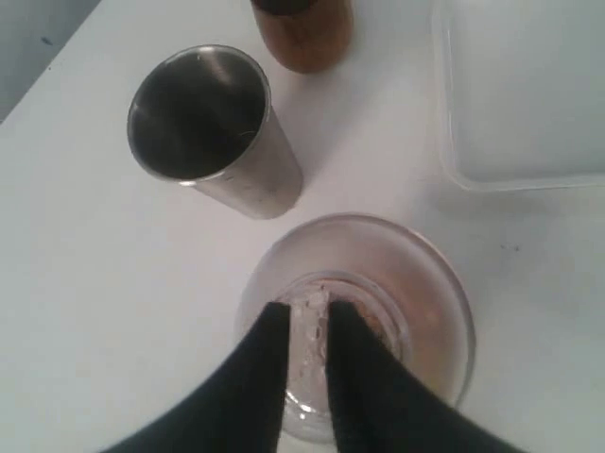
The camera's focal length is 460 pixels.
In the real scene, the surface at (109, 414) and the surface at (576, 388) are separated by 12.6 inches, point to point.
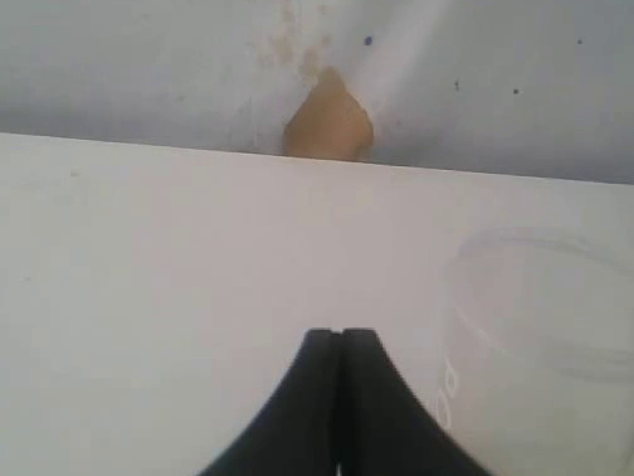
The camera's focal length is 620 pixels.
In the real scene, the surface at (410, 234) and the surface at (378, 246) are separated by 1.7 inches, point to point.
